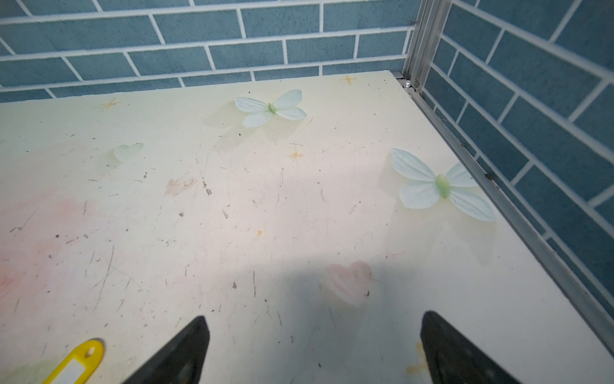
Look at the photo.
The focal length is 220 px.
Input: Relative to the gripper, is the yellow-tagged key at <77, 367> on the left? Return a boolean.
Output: True
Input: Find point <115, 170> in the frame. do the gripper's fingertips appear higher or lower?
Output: Lower
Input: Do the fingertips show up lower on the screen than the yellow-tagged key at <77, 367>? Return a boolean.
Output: False
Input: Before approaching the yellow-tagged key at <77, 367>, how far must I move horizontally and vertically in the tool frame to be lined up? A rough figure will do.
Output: 15 cm left, then 6 cm down
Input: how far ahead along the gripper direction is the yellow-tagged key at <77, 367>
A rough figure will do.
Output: Approximately 2 cm
